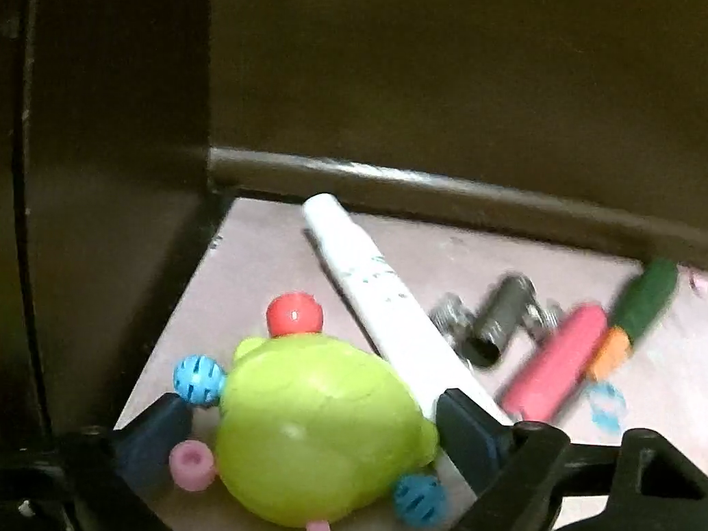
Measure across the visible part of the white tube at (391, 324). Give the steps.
Real size ≈ 2.3 cm
Edges: (371, 340), (419, 303)
Size in pixels = √((419 − 371)² + (340 − 303)²) = 61 px
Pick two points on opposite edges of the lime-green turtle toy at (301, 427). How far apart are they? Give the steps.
Real size ≈ 5.6 cm
Edges: (223, 483), (389, 366)
Size in pixels = √((389 − 223)² + (483 − 366)²) = 203 px
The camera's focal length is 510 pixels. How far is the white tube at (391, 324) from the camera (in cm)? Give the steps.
Depth = focal length × real size / size in pixels = 510 × 2.3 / 61 = 19.2 cm
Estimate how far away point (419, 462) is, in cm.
13.9
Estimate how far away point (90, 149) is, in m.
0.151
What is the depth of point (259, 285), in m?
0.222
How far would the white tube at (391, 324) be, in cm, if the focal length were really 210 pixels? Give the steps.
Depth = focal length × real size / size in pixels = 210 × 2.3 / 61 = 7.9 cm
